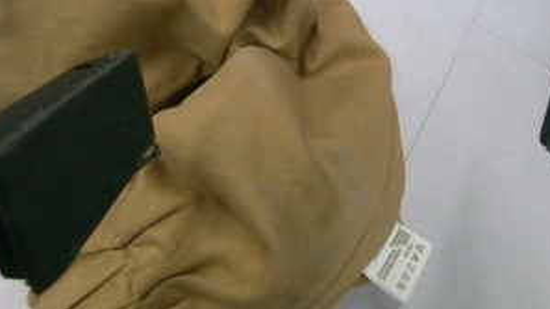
I'm wondering how far the small white care label at column 399, row 261 is from the tan cloth at column 230, row 110. No need to be exact.
8 centimeters
